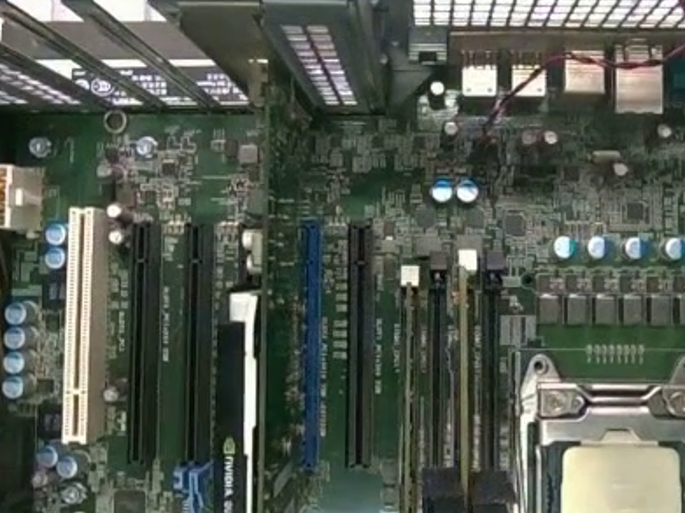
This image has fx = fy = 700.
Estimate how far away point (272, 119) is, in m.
0.196
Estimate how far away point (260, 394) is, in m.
0.191
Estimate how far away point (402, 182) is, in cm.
26.6
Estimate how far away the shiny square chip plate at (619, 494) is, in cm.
25.3
